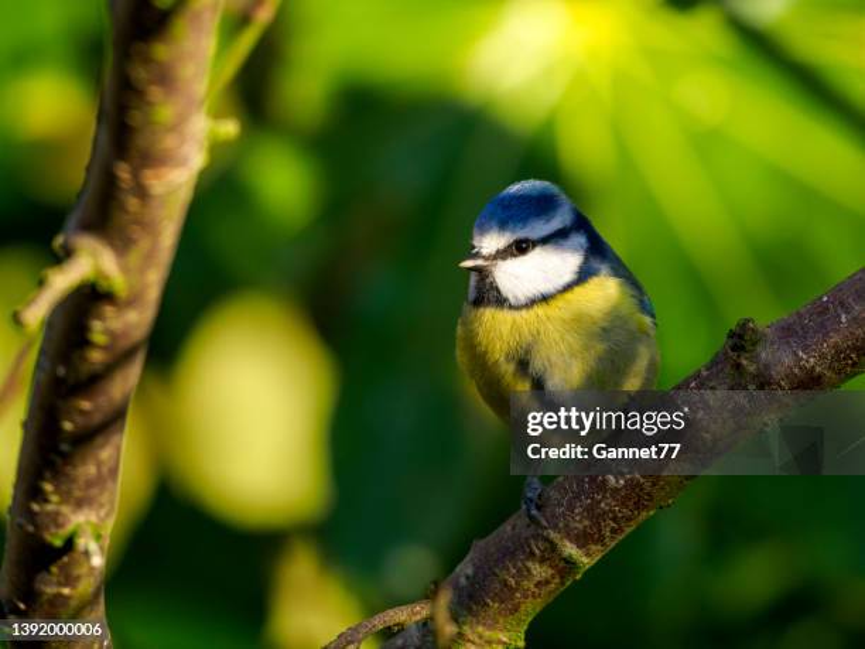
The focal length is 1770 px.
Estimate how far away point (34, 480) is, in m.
0.279
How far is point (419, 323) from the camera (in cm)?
45.6
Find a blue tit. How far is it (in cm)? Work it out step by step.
Location: (550, 304)
Edges: (493, 200), (598, 389)
Span in the image = √((598 - 493)² + (389 - 200)²) = 216 px
Physical span ≈ 5.1 cm
Depth = focal length · physical span / span in the image = 1770 · 5.1 / 216 = 41.8 cm
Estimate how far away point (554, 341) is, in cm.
40.6
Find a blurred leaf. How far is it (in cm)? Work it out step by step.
Location: (252, 414)
Edges: (249, 293), (257, 528)
Span in the image = √((257 - 249)² + (528 - 293)²) = 235 px
Physical span ≈ 6.7 cm
Depth = focal length · physical span / span in the image = 1770 · 6.7 / 235 = 50.5 cm
